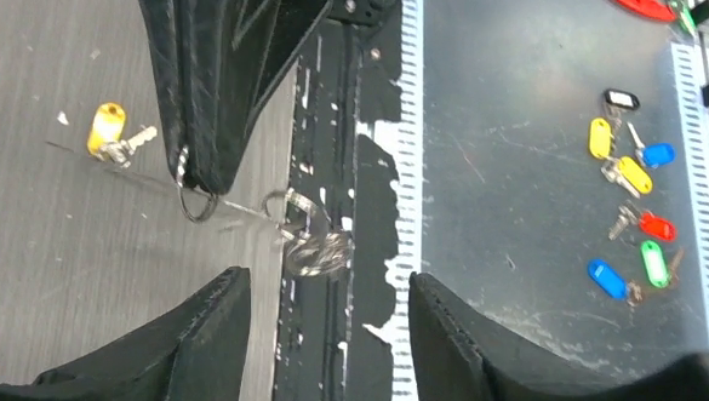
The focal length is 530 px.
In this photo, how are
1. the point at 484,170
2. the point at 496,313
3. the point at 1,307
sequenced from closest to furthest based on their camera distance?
the point at 1,307 < the point at 496,313 < the point at 484,170

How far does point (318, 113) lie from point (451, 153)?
139 millimetres

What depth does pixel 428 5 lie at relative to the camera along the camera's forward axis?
0.568 meters

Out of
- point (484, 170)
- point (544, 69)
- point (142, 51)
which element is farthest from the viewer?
point (544, 69)

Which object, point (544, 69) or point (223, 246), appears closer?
point (223, 246)

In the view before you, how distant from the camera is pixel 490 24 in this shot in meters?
0.586

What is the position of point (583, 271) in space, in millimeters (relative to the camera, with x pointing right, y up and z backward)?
(232, -73, -537)

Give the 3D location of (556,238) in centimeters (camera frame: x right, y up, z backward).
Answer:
(20.5, -3.8, -53.8)

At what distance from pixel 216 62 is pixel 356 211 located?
0.360m

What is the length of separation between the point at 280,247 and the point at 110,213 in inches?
5.54

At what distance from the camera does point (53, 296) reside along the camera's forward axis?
1.269 feet

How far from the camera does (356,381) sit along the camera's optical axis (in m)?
0.438

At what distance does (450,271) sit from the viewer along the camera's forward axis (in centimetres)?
49.1

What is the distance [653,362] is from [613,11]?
412mm

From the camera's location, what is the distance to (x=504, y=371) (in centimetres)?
7.4

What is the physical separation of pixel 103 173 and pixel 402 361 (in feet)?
0.979

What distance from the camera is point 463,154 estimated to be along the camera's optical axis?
53.1 cm

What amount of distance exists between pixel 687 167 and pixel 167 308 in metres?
0.590

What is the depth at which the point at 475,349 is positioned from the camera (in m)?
0.087

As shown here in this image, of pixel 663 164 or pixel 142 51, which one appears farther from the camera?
pixel 663 164

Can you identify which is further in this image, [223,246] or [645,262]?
[645,262]

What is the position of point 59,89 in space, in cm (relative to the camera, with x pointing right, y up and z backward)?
(-24.6, 9.3, -42.9)

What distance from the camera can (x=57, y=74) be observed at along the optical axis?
43.1 centimetres
